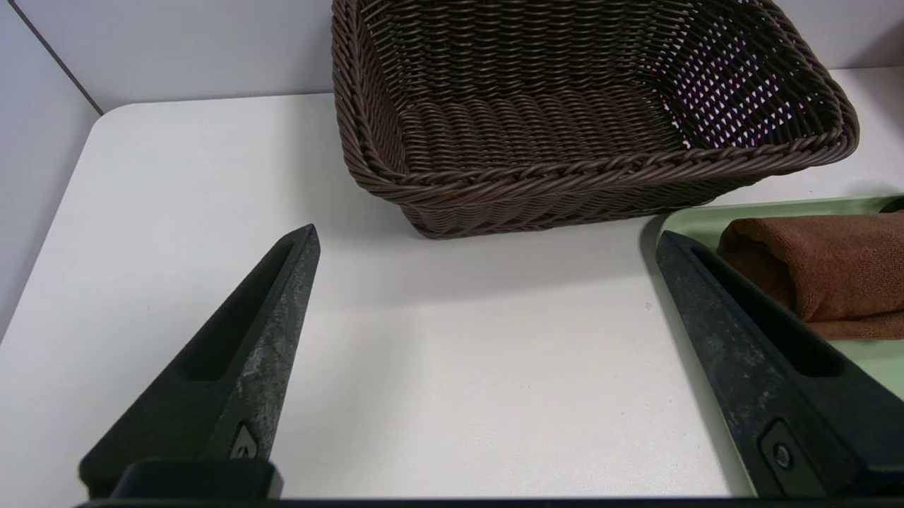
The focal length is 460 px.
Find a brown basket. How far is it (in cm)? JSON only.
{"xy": [565, 177], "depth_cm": 22.9}
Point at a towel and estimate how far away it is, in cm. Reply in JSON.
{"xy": [826, 275], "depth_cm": 25.1}
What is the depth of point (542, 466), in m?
0.25
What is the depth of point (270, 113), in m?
0.39
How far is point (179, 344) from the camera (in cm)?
28.0
